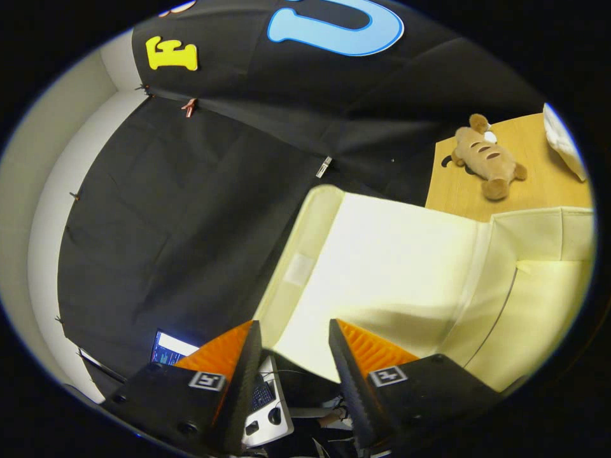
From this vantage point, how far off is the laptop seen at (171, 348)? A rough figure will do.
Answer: Roughly 58 cm.
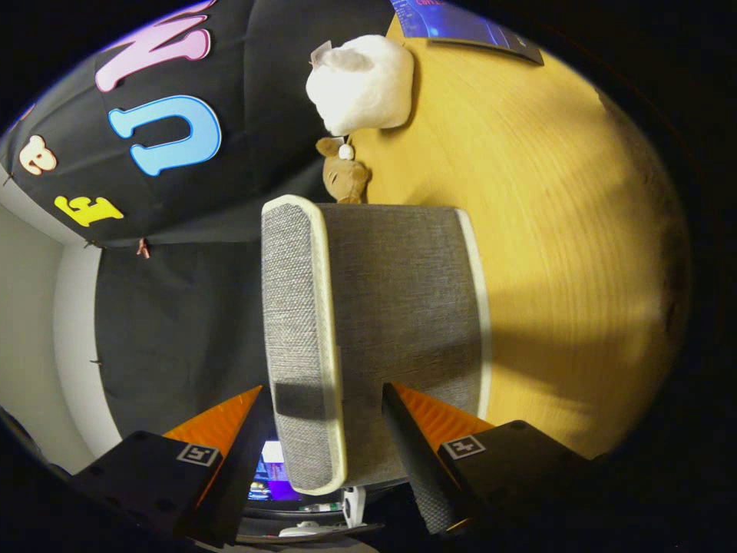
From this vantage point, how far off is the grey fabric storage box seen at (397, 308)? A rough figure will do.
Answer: Roughly 17 cm.
